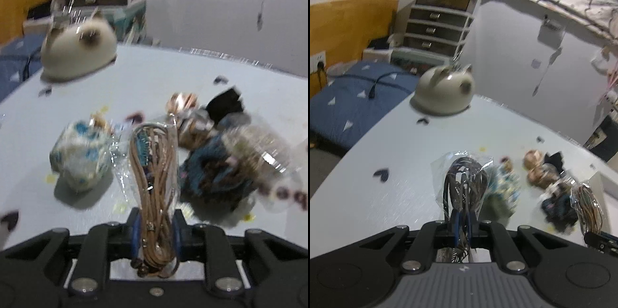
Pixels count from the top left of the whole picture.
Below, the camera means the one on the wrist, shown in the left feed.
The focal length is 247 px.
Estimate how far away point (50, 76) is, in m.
0.518
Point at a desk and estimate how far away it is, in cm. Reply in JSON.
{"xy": [286, 83], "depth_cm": 47.7}
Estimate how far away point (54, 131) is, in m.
0.385
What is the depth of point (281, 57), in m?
1.030
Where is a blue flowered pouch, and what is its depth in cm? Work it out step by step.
Position in the image: (82, 158)
Endpoints: (57, 141), (107, 170)
Apparent size = √((107 − 57)² + (170 − 141)²) = 58 px
True size ≈ 7.0 cm
Depth = focal length × true size ÷ apparent size = 247 × 7.0 ÷ 58 = 29.8 cm
